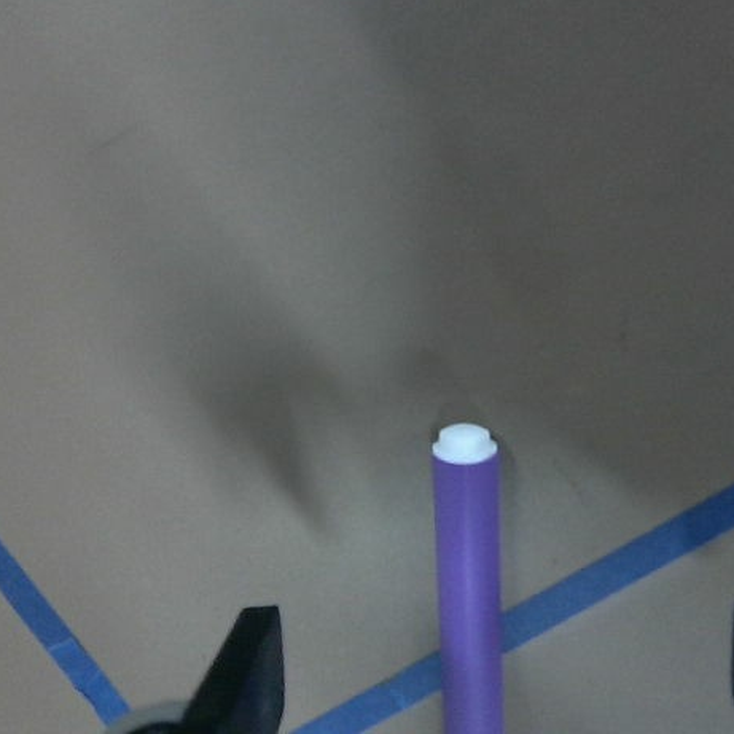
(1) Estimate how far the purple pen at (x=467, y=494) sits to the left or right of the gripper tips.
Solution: 0.3 inches left.
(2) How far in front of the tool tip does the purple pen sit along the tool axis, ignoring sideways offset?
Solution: 0.6 inches.
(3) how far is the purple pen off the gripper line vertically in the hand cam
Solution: 0.9 inches up.
